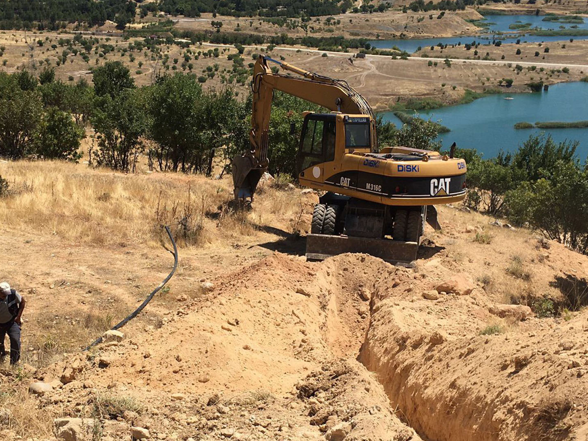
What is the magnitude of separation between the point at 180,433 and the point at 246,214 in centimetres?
1189

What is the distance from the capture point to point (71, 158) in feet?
101

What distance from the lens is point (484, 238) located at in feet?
60.8

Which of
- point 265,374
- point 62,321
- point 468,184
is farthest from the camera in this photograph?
point 468,184

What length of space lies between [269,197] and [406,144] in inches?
666

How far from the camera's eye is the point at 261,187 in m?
22.9

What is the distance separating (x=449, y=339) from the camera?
9.78 meters

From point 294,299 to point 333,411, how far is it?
4.20m

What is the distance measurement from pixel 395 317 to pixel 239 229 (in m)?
7.84

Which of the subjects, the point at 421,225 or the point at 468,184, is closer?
the point at 421,225

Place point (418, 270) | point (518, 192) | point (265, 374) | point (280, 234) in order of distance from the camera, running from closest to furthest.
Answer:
1. point (265, 374)
2. point (418, 270)
3. point (280, 234)
4. point (518, 192)

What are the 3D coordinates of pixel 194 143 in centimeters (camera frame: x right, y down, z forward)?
(-410, -316, 2859)

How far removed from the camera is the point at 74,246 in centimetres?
1577

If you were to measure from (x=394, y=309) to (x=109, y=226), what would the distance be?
27.7 feet

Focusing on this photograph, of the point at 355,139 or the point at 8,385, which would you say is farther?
the point at 355,139

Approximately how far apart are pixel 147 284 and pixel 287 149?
51.0 ft

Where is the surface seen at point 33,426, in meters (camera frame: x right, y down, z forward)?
(-2.98, 2.36, 7.90)

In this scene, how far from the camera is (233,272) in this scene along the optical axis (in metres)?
14.5

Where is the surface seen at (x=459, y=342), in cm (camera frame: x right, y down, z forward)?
(223, 164, 943)

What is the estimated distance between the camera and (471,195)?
3608 cm

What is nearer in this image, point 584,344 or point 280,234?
point 584,344

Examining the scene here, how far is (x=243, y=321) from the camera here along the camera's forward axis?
1136cm

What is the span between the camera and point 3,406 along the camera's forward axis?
8.26 m
